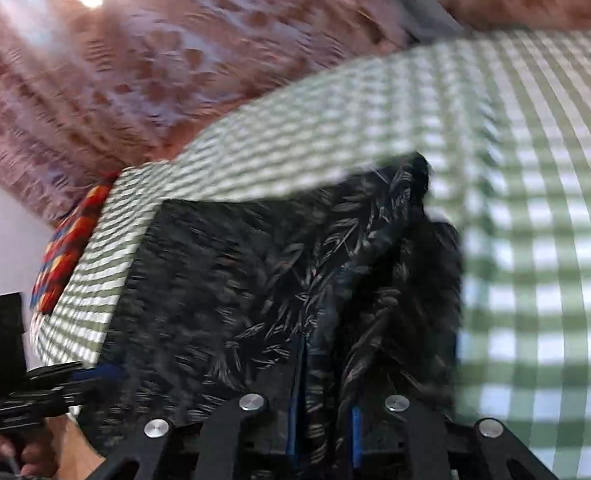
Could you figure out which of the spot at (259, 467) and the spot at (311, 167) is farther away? spot at (311, 167)
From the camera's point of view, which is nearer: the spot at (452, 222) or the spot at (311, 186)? spot at (452, 222)
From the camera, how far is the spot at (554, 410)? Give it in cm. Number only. 8.3
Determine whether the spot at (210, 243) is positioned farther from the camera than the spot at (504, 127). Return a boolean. true
